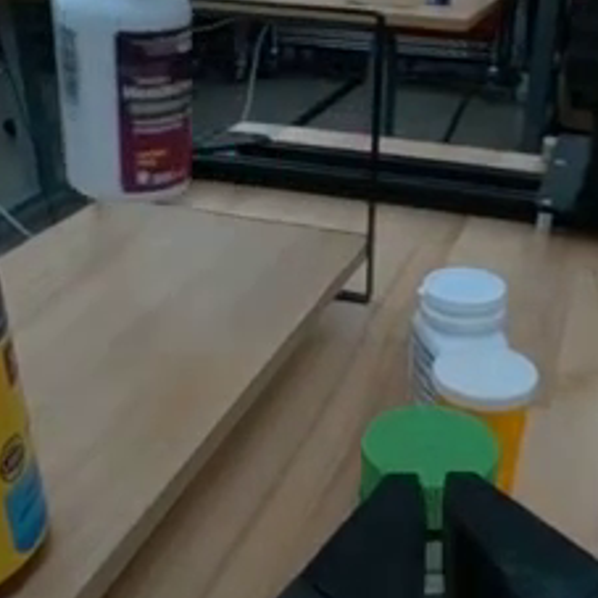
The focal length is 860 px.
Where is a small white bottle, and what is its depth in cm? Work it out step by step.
Location: (125, 19)
Endpoints: (56, 55), (188, 55)
Apparent size = 188 − 56 = 132 px
Physical size ≈ 6.2 cm
Distance from the camera = focal length × physical size / apparent size = 860 × 6.2 / 132 = 40.4 cm
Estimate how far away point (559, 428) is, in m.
0.453
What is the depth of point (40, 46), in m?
2.675
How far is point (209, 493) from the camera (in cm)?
39.9
